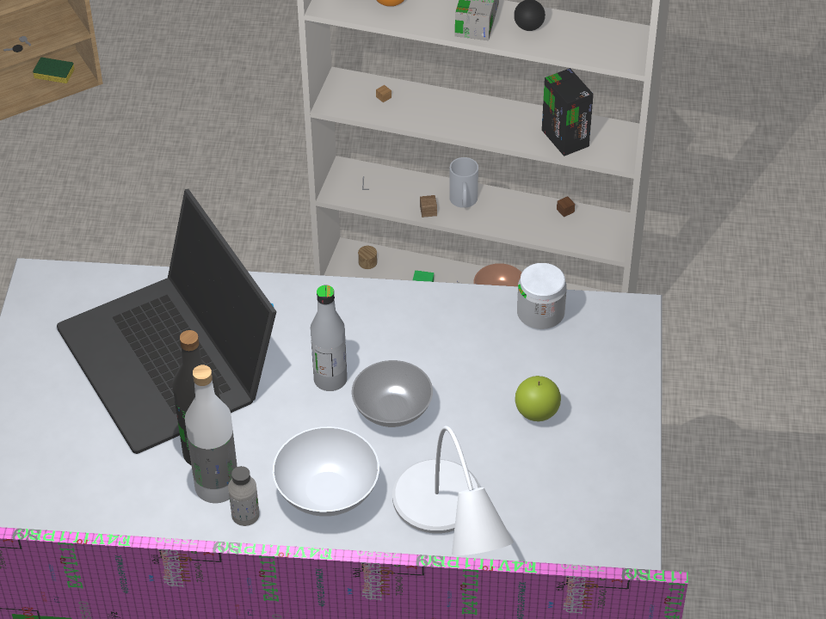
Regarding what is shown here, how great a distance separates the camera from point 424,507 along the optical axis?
3.347 metres

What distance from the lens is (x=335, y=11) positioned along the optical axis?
4.293m

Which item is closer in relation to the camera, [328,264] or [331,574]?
[331,574]

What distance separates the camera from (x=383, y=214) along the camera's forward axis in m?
4.681

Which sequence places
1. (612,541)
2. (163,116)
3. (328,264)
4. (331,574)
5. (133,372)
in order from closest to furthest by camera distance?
(331,574)
(612,541)
(133,372)
(328,264)
(163,116)

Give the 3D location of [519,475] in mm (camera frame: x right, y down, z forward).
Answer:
(182, 285, 3412)

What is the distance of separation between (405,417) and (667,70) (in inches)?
88.91

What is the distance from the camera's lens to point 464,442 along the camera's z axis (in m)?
3.462

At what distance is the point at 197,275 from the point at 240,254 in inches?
55.49

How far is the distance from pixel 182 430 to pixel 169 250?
1704 millimetres

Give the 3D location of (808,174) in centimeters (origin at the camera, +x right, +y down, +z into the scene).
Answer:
(103.0, -35.1, 518.6)

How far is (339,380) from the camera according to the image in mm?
3527

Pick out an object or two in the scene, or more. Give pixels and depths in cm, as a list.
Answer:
- bowl [391, 393]: 353.1 cm
- bottle [243, 497]: 328.7 cm

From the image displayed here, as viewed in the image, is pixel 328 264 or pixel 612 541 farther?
pixel 328 264

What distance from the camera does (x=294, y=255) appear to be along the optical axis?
16.418ft

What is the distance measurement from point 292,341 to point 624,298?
617 mm

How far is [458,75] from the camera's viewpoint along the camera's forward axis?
5.454 m

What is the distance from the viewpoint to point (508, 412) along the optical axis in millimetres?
3506
